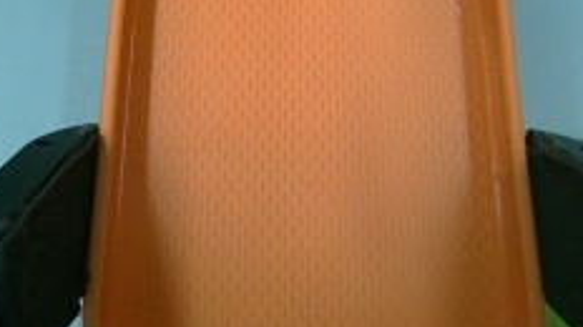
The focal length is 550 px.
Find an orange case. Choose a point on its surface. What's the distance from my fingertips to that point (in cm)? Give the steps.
Where the fingertips would meet: at (297, 157), depth ~ 11.2 cm
Orange case: at (315, 267), depth ~ 8.7 cm
Ahead = object depth - fingertip depth = 8.7 - 11.2 = -2.5 cm
Right of the fingertips ~ 0.1 cm
Down from the fingertips ~ 1.6 cm
Total distance = sqrt(ahead**2 + right**2 + down**2) = sqrt((-2.5)**2 + 0.1**2 + 1.6**2) = 3.0 cm
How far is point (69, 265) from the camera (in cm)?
7.4
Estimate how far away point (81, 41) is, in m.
0.20
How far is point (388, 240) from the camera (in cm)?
8.8
